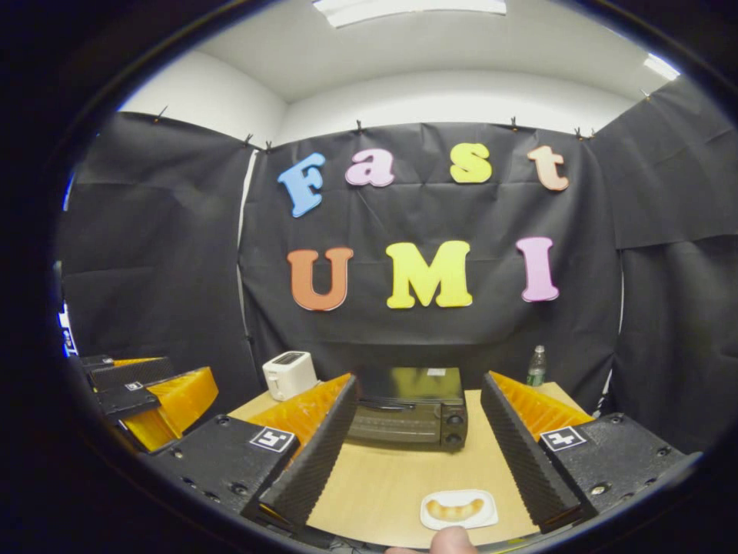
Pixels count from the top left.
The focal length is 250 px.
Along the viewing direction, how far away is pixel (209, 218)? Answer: It's about 91.9 cm away.
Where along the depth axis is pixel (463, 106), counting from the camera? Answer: 104.8 cm, roughly.
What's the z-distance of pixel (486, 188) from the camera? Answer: 95.3 cm.
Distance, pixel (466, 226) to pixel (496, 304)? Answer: Around 40.3 cm, point to point.
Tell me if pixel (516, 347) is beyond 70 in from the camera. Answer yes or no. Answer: no
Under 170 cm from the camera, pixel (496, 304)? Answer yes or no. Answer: yes
